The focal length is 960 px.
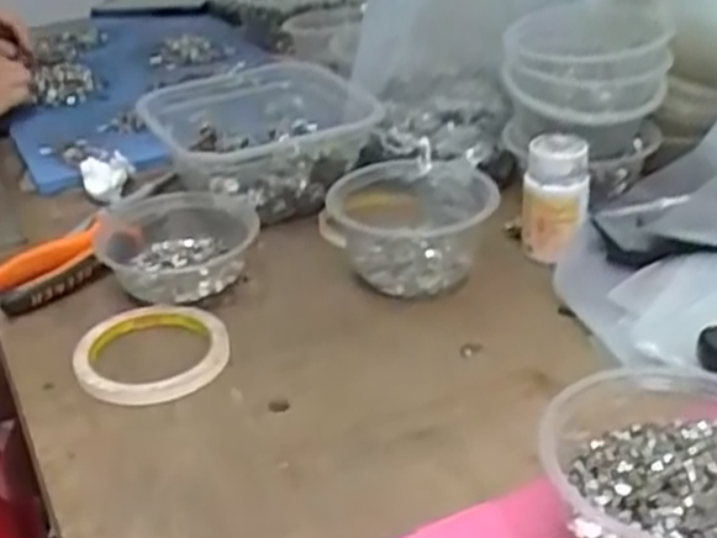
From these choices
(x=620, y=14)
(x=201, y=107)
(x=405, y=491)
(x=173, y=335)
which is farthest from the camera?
(x=201, y=107)

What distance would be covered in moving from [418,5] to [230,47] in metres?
0.38

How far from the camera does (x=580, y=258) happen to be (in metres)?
0.67

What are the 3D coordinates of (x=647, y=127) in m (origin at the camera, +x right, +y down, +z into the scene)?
(0.207, -0.102, 0.699)

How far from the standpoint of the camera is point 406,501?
1.580ft

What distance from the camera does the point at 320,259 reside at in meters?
0.71

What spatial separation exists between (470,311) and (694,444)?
0.22 meters

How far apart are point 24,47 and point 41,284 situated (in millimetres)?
544

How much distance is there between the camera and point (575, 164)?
650 millimetres

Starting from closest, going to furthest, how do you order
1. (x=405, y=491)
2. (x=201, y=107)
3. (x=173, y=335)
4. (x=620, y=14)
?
(x=405, y=491) → (x=173, y=335) → (x=620, y=14) → (x=201, y=107)

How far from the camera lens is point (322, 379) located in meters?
0.58

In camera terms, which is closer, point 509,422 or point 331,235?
point 509,422

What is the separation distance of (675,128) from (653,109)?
61 millimetres

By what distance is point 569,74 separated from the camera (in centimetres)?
69.0

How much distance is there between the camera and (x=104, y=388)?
22.78 inches

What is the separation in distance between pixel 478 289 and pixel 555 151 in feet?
0.35

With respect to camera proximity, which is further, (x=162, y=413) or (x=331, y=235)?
(x=331, y=235)

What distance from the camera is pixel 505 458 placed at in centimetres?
50.6

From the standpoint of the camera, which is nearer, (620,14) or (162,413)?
(162,413)

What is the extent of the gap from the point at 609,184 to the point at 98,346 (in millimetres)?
384

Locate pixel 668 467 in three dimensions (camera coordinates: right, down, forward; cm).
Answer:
(13.5, 8.6, 42.5)

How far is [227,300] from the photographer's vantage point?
0.66 meters

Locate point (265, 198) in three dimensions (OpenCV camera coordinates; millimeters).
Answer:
(-71, -55, 735)
